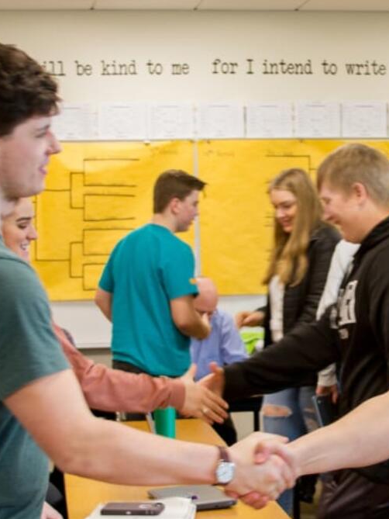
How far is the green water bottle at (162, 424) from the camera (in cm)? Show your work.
Edge pixels: (167, 407), (167, 437)
Actual span ~ 9.7 cm
Apparent span = 437 - 407 = 30 px
Focal length ~ 1040 px
Distance from the camera = focal length * actual span / apparent span = 1040 * 9.7 / 30 = 336.3 cm
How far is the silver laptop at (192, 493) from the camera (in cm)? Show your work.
Edge pixels: (149, 498), (233, 498)
Actual span ~ 24.0 cm
Apparent span = 233 - 149 = 84 px
Distance from the camera = focal length * actual span / apparent span = 1040 * 24.0 / 84 = 297.1 cm
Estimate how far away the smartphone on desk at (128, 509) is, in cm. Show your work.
Edge pixels: (101, 509), (164, 508)
Actual span ~ 16.9 cm
Apparent span = sqrt((164 - 101)**2 + (509 - 508)**2) = 63 px
Distance from the camera = focal length * actual span / apparent span = 1040 * 16.9 / 63 = 279.0 cm
